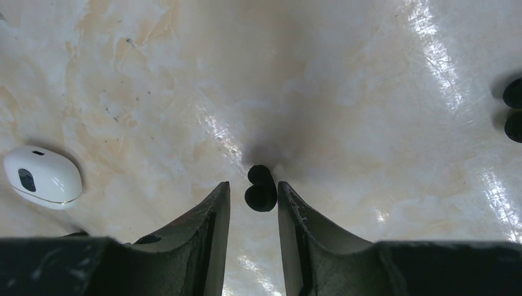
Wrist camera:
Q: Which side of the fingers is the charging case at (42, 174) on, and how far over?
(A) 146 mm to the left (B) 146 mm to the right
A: (A) 146 mm to the left
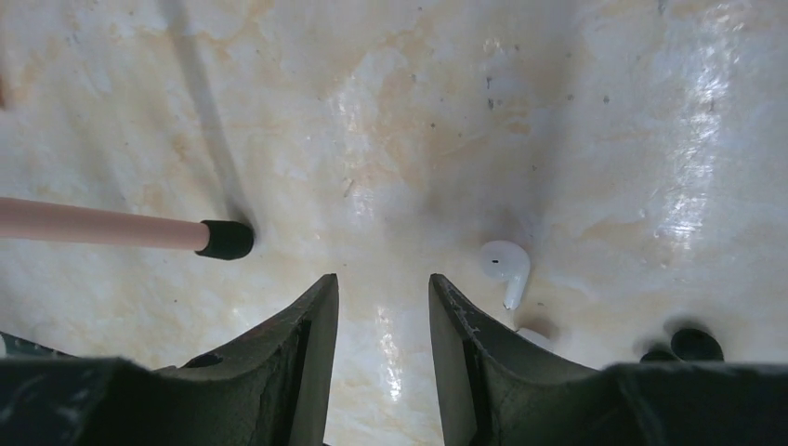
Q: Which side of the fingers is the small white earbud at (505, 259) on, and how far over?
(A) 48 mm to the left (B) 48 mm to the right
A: (B) 48 mm to the right
